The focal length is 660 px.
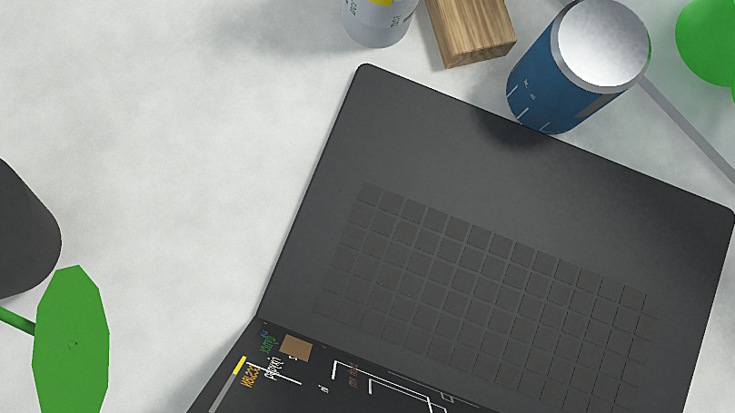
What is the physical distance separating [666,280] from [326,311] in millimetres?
279

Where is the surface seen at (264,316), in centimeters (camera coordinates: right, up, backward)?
(-7.9, -8.5, -50.3)

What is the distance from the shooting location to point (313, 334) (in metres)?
0.505

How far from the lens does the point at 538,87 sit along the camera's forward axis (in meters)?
0.501

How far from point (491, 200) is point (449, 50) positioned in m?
0.129

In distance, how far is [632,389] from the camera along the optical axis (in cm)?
52.1

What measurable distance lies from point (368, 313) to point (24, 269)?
0.245 meters

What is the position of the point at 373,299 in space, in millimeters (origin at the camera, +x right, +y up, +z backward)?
(5, -73, -513)

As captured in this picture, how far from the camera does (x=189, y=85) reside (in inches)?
21.32

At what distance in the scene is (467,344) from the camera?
0.514 meters

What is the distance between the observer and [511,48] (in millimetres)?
558

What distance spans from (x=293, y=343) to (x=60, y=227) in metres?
0.209

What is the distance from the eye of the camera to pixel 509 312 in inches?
20.59

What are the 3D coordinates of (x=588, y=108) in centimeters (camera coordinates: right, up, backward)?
(16.5, 7.3, -49.3)

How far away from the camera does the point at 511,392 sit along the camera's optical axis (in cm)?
51.2

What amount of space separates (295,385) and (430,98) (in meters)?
0.267

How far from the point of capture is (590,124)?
1.874ft

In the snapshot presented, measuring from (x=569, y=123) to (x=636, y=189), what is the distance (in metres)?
0.084
